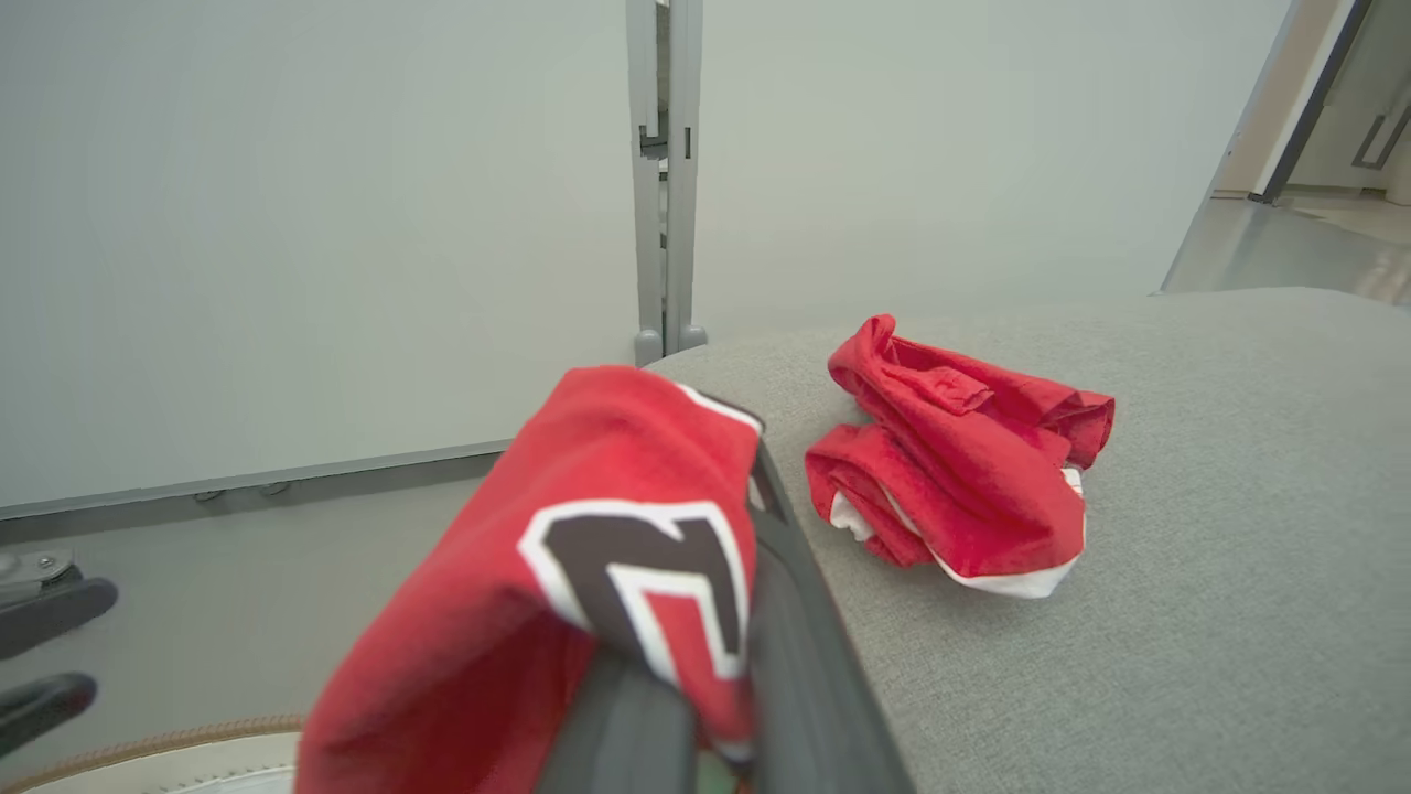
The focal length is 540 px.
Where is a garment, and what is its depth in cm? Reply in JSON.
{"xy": [948, 489], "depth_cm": 25.2}
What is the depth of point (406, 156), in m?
0.585
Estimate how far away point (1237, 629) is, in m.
0.253
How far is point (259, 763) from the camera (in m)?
0.401
